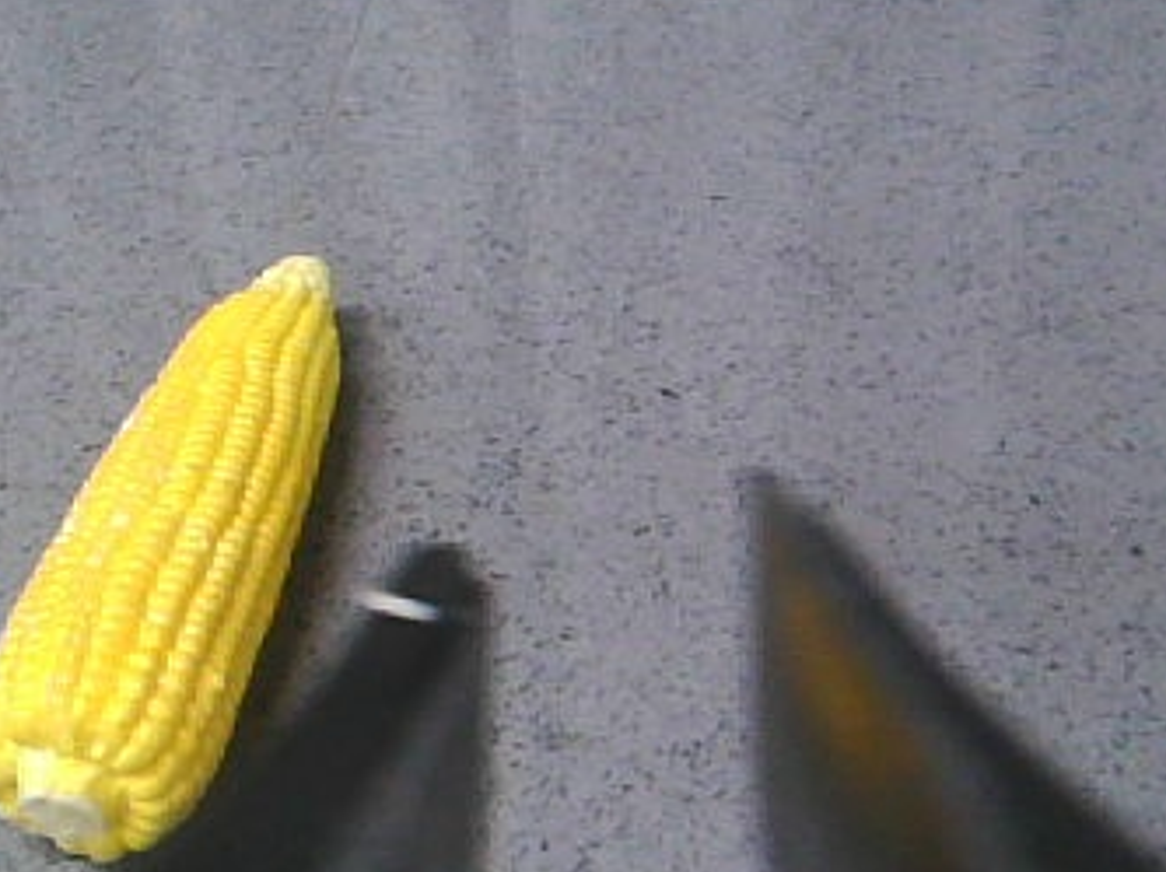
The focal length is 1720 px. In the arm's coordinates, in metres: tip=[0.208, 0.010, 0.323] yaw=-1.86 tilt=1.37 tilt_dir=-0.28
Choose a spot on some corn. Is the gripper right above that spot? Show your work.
Corn: pixel (120, 670)
Spot straight below the gripper: below the picture
Offset right in the picture ~ -0.110 m
Offset up in the picture ~ 0.156 m
Picture right, in the arm's axes = (cos(yaw), sin(yaw)) = (cos(-1.86), sin(-1.86)) = (-0.285, -0.958)
Picture up, in the arm's axes = (-sin(yaw), cos(yaw)) = (0.958, -0.285)
Move = offset right * picture right + offset up * picture up = -0.110 * (-0.285, -0.958) + 0.156 * (0.958, -0.285) = (0.181, 0.061) m
New position = tip + move = (0.208, 0.010) + (0.181, 0.061) = (0.389, 0.071) m
Length of the move = sqrt(0.181**2 + 0.061**2) = 0.191 m
Lined up (within 0.02 m)? 0.191 >= 0.02, so no
